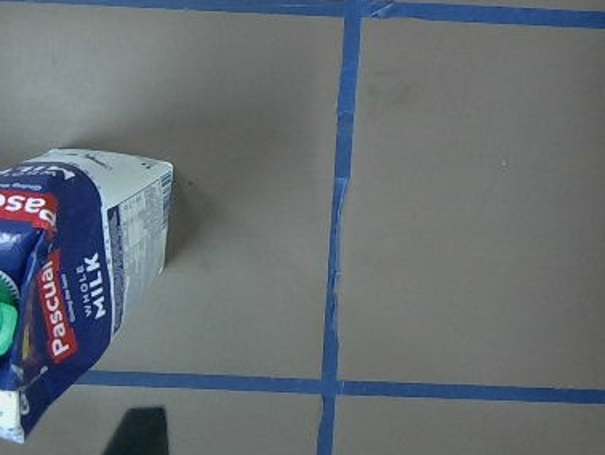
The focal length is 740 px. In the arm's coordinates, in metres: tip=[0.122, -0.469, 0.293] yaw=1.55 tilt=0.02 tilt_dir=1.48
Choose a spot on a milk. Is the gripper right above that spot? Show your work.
Milk: pixel (29, 279)
Spot straight below the gripper: (346, 191)
Offset right in the image ~ -0.122 m
Offset up in the image ~ 0.000 m
Image right, in the arm's axes = (cos(yaw), sin(yaw)) = (cos(1.55), sin(1.55)) = (0.021, 1.000)
Image up, in the arm's axes = (-sin(yaw), cos(yaw)) = (-1.000, 0.021)
Move = offset right * image right + offset up * image up = -0.122 * (0.021, 1.000) + 0.000 * (-1.000, 0.021) = (-0.003, -0.122) m
Goal = tip + move = (0.122, -0.469) + (-0.003, -0.122) = (0.119, -0.591) m
Distance to move = sqrt((-0.003)**2 + (-0.122)**2) = 0.122 m
Lined up (within 0.02 m)? 0.122 >= 0.02, so no
